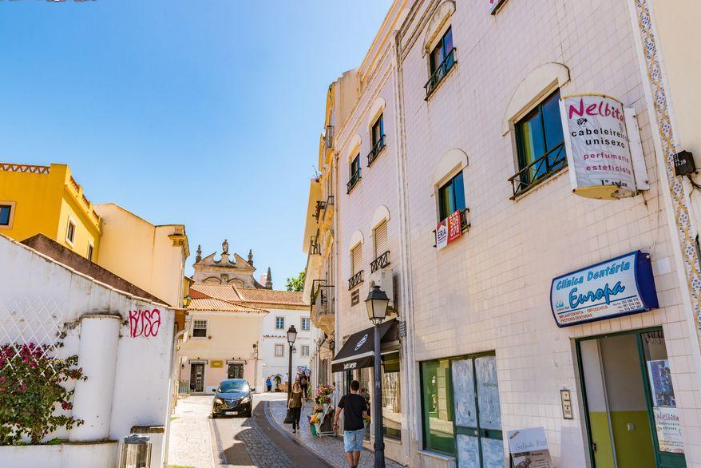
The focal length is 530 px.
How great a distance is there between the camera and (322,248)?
26104mm

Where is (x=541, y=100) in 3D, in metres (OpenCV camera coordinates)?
(2.80, -1.96, 7.87)

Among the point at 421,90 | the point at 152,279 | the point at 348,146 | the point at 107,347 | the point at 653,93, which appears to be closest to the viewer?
the point at 653,93

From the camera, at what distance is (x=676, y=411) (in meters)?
5.38

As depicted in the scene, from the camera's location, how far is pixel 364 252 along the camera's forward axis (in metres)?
15.6

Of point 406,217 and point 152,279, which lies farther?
point 152,279

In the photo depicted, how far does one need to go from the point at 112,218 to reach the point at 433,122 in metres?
20.4

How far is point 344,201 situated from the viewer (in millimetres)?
18320

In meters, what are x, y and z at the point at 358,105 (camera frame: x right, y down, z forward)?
(0.26, -4.08, 16.88)

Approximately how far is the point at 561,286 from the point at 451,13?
6.54 meters

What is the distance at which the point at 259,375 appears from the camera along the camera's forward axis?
4595cm

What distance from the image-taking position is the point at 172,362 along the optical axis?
10587 mm

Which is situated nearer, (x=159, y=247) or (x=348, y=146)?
(x=348, y=146)

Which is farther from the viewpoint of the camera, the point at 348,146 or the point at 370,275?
the point at 348,146

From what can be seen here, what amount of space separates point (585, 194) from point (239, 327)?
42848 mm

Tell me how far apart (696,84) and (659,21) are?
3.08 ft

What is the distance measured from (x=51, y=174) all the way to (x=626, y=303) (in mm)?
21668

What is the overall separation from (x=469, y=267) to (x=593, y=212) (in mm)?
3201

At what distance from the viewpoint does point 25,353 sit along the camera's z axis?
874 centimetres

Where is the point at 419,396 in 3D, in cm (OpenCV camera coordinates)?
(144, 340, 1122)

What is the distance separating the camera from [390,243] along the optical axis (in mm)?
13574

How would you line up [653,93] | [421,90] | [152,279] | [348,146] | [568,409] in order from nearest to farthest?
[653,93] → [568,409] → [421,90] → [348,146] → [152,279]

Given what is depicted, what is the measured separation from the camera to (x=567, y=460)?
22.2 feet
